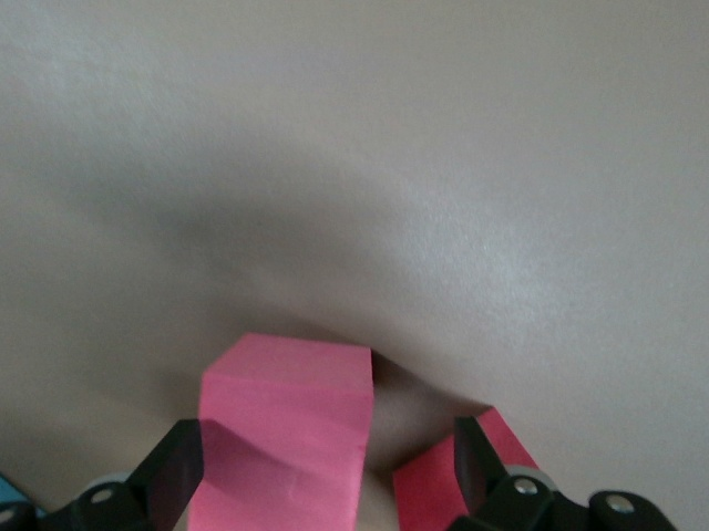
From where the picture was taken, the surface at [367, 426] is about 14.2 cm away.
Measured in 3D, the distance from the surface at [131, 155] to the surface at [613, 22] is 22.3 cm.
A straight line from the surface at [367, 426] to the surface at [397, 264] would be 7.9 cm long.
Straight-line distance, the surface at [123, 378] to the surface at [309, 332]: 9.4 cm.
